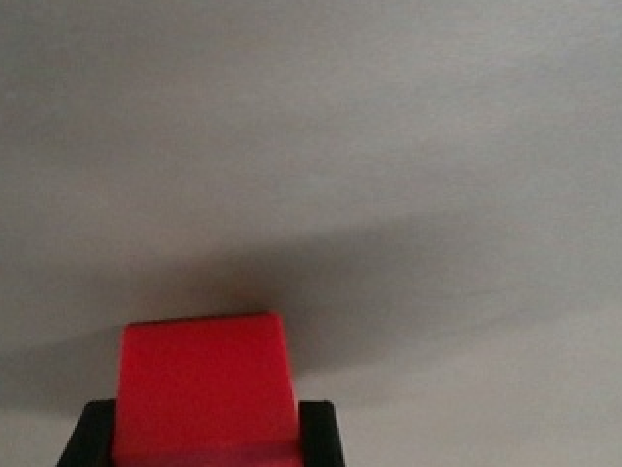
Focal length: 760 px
Query: Depth estimate for the spot at pixel [595, 460], please.
Result: The spot at pixel [595, 460] lies at roughly 8.8 inches from the camera.
Query: Tell me how far into the scene the red cube located at [208, 436] sits, measured from the camera.
Result: As far as I can tell, the red cube located at [208, 436] is 5.7 inches from the camera.
Query: Range to the spot at pixel [430, 122]?
Result: The spot at pixel [430, 122] has a depth from the camera of 6.0 inches.
Query: What is the distance between the camera and the spot at pixel [479, 207]?
Result: The spot at pixel [479, 207] is at a depth of 6.6 inches.
Query: Check which of the spot at pixel [8, 128] and the spot at pixel [522, 438] is farther from the camera.
Result: Of the spot at pixel [8, 128] and the spot at pixel [522, 438], the one sitting further away is the spot at pixel [522, 438].
